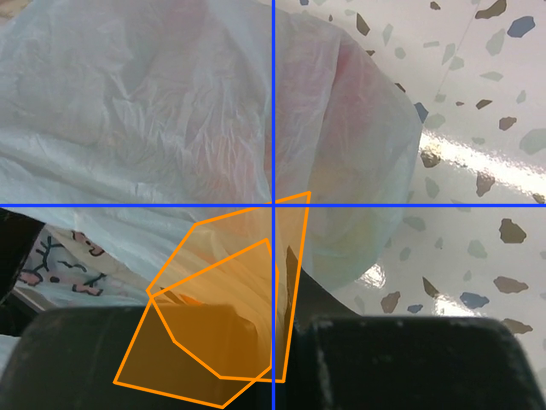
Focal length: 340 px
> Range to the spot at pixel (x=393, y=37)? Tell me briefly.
I'd estimate 25.0 centimeters.
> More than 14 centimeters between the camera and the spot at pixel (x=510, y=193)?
Yep.
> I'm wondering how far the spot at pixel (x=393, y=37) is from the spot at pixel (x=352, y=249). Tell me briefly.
They're about 16.2 centimeters apart.
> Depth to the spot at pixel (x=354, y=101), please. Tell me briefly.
That's 23.7 centimeters.
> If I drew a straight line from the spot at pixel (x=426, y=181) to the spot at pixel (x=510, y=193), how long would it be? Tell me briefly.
About 5.5 centimeters, straight-line.
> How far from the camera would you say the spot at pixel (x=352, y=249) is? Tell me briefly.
Roughly 25.3 centimeters.
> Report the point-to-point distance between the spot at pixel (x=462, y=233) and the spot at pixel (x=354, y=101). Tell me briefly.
I get 12.6 centimeters.
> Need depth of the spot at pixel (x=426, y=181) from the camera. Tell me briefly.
That's 25.2 centimeters.
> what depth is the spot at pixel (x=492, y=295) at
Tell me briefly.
Its depth is about 24.4 centimeters.
